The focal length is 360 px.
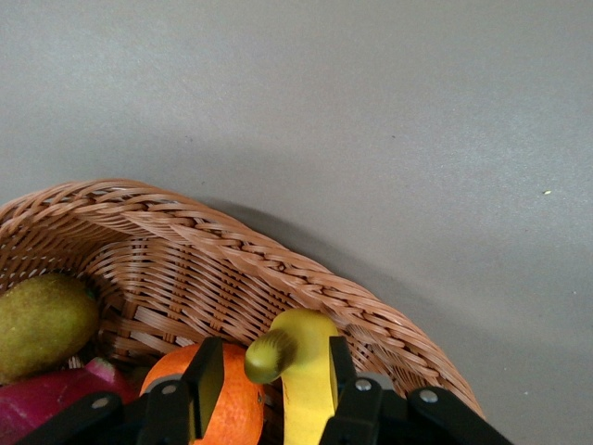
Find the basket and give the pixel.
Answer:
[232, 250]

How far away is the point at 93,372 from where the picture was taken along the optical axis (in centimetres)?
22.1

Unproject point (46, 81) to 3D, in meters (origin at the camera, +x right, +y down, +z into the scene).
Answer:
(-0.177, -0.100, 0.249)

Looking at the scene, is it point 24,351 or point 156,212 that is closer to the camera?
point 156,212

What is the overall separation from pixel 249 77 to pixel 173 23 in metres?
0.06

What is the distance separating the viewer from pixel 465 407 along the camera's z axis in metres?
0.10

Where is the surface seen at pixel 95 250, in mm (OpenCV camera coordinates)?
(-141, 19, 247)

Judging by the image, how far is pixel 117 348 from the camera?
0.26 metres

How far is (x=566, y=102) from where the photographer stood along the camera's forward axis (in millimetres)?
211

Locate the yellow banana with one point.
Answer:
[308,381]

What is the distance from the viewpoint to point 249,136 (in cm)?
23.8

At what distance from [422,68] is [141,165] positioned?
7.73 inches

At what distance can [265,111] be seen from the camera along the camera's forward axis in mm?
234

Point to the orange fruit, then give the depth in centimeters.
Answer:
(236, 399), 19.6 centimeters

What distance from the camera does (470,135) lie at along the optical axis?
221 millimetres

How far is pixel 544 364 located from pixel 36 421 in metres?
0.30

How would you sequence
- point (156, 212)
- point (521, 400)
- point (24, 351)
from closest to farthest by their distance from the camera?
point (156, 212)
point (24, 351)
point (521, 400)

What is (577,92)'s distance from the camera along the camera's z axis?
21.0 centimetres

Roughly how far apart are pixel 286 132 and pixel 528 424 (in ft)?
0.85

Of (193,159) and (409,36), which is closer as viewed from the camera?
(409,36)
